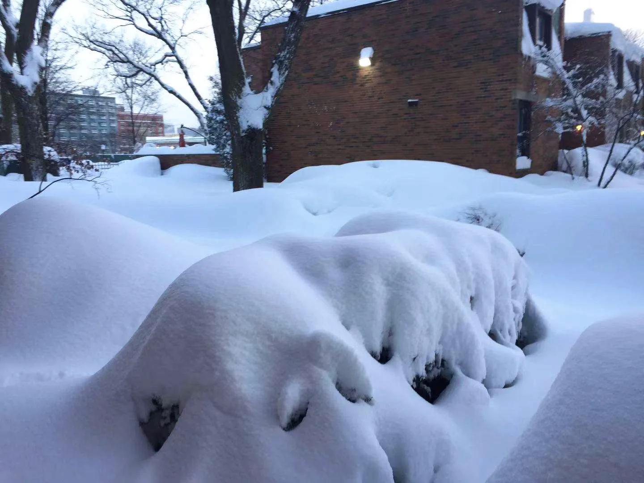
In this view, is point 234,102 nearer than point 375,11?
Yes

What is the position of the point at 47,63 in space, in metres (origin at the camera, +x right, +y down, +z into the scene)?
(-11.33, -7.35, 19.47)

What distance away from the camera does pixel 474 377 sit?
8.23 ft

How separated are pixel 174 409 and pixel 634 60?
26.8m

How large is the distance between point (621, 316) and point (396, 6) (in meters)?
14.7

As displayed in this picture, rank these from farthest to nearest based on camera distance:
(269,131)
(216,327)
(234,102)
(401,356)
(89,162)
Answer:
(269,131) → (234,102) → (89,162) → (401,356) → (216,327)

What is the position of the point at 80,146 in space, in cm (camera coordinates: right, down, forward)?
(-422, -165, 824)

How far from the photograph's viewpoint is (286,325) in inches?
72.7

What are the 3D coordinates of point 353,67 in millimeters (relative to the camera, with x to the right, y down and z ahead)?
(1026, -5653, 15359)

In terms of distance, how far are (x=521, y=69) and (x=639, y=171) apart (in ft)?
25.1

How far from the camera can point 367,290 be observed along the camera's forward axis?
219 cm

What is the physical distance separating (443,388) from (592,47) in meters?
20.7

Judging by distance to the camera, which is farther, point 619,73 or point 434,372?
point 619,73

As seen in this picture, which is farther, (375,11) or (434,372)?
(375,11)

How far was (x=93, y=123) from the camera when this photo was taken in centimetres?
5181

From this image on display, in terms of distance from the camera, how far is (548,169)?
16.0 meters

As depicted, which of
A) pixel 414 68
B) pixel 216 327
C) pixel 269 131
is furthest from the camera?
pixel 269 131

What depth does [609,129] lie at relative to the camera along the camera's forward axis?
1919 cm

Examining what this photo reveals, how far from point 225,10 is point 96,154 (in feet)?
12.1

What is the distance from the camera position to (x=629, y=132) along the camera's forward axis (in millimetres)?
20531

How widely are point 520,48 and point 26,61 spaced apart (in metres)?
12.2

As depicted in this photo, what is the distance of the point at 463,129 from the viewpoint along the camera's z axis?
13609 mm

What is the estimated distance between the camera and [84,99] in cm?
3073
